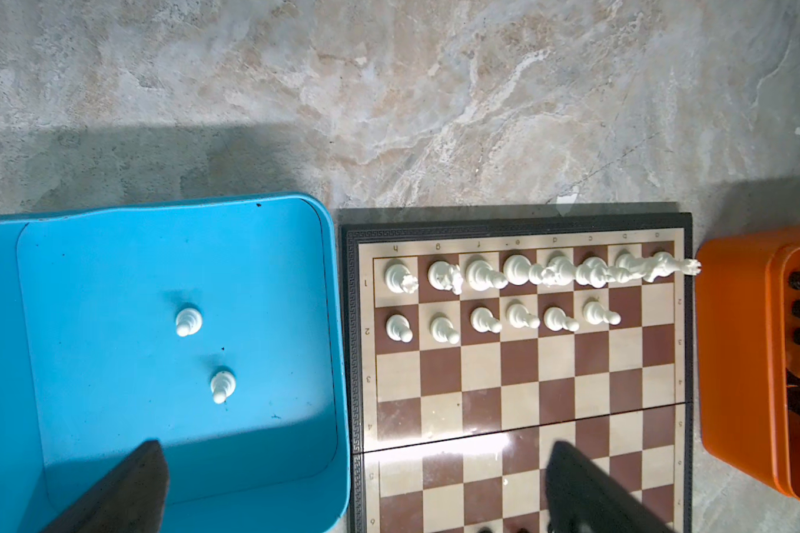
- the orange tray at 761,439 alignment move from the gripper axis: Right by 31.3 cm, down by 17.9 cm.
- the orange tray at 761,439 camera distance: 30.3 cm.
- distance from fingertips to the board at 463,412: 21.8 cm.
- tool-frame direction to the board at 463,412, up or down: Down.
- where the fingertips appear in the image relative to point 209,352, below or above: Below.
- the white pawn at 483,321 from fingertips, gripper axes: Right by 9.1 cm, down by 8.7 cm, forward by 15.8 cm.
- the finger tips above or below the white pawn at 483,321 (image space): Below.
